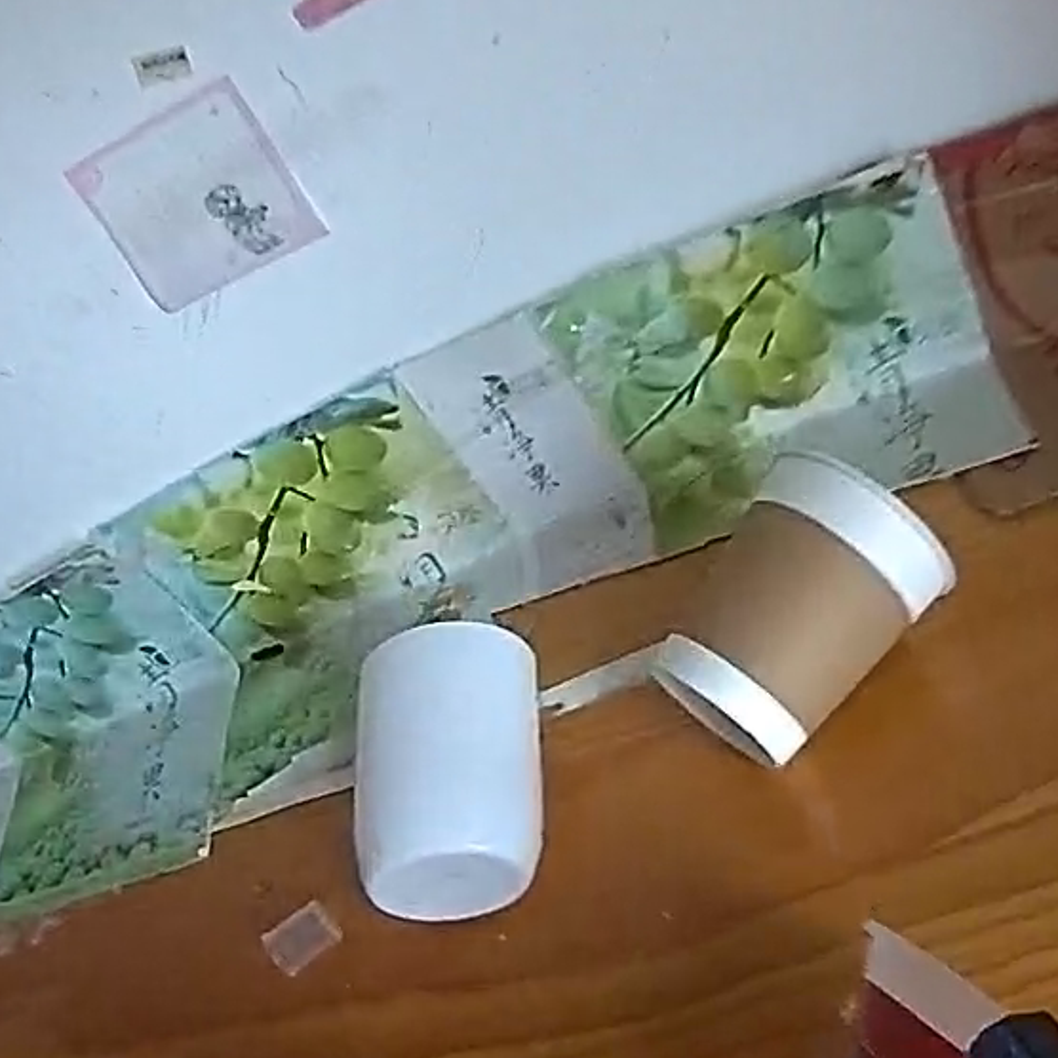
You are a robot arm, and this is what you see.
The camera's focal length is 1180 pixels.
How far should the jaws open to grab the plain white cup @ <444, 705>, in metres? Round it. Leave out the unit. 0.06
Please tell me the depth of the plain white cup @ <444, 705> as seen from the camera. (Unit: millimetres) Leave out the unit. 385
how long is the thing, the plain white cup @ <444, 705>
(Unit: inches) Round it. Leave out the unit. 4
